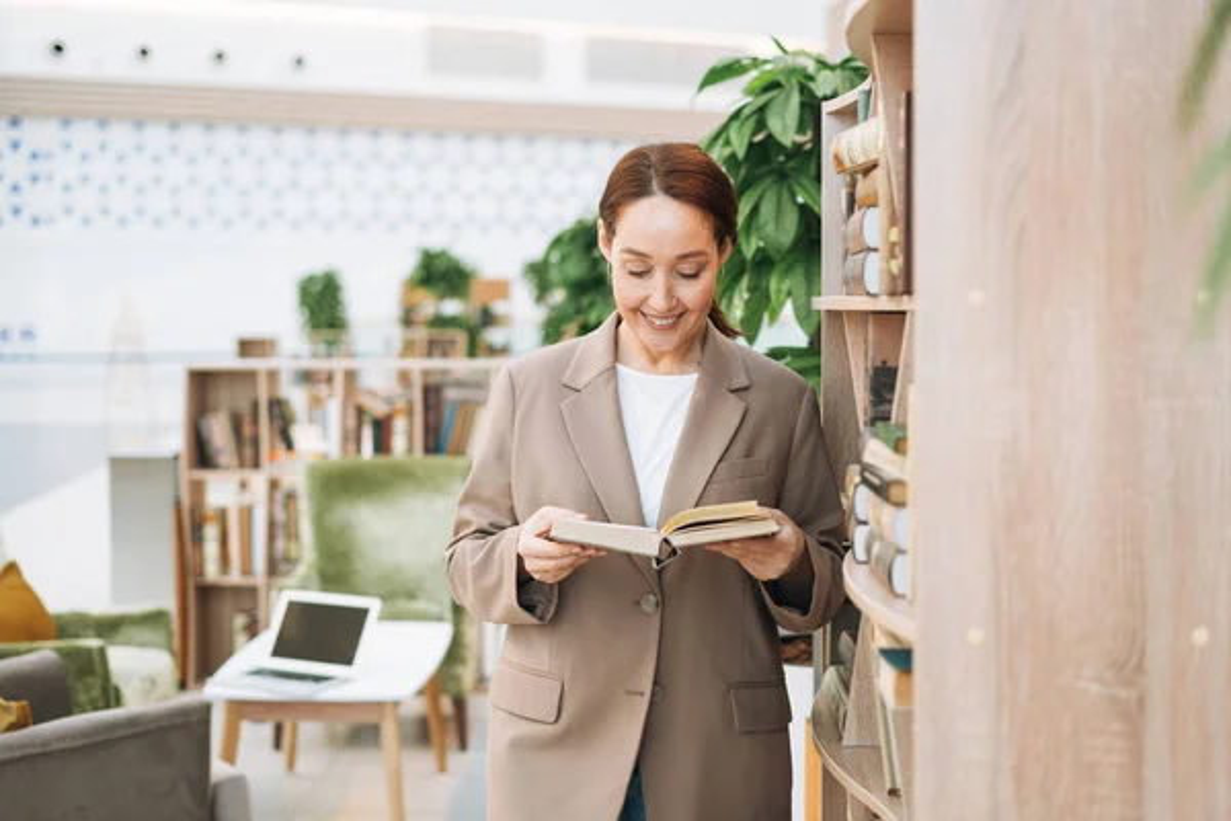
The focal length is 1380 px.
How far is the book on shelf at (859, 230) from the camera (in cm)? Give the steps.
Endpoints: (861, 209), (861, 252)
Real span ≈ 6.4 cm
Span in pixels = 252 - 209 = 43 px
Distance = focal length * real span / span in pixels = 1380 * 6.4 / 43 = 205.4 cm
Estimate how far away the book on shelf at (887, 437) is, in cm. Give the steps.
Endpoints: (867, 428), (906, 453)
Real span ≈ 5.9 cm
Span in pixels = sqrt((906 - 867)^2 + (453 - 428)^2) = 46 px
Distance = focal length * real span / span in pixels = 1380 * 5.9 / 46 = 177.0 cm
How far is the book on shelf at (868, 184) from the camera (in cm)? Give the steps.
Endpoints: (871, 169), (870, 206)
Real span ≈ 5.5 cm
Span in pixels = sqrt((871 - 870)^2 + (206 - 169)^2) = 37 px
Distance = focal length * real span / span in pixels = 1380 * 5.5 / 37 = 205.1 cm
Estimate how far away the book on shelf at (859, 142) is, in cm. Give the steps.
Endpoints: (859, 123), (858, 172)
Real span ≈ 7.4 cm
Span in pixels = sqrt((859 - 858)^2 + (172 - 123)^2) = 49 px
Distance = focal length * real span / span in pixels = 1380 * 7.4 / 49 = 208.4 cm
